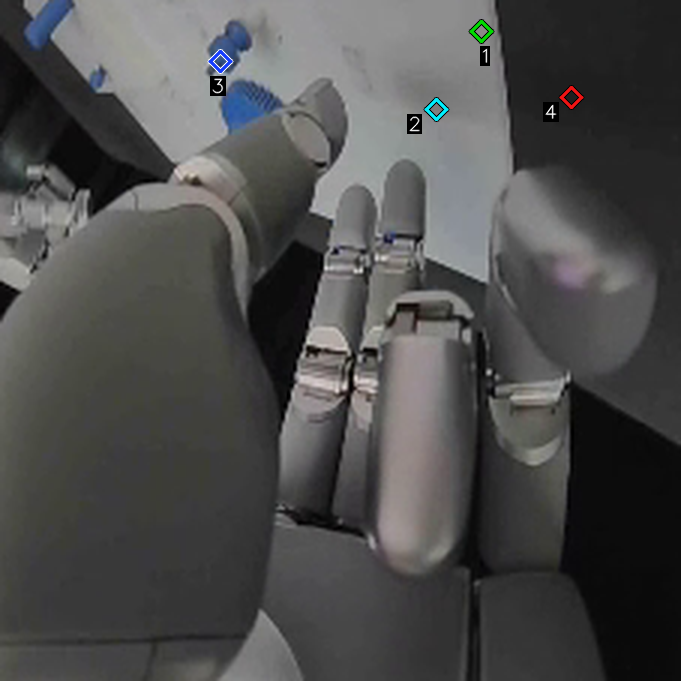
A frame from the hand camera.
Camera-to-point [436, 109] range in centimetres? 15.1 cm
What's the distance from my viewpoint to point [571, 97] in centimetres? 11.8 cm
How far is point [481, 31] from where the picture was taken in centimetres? 11.3 cm
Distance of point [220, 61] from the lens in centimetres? 15.1 cm
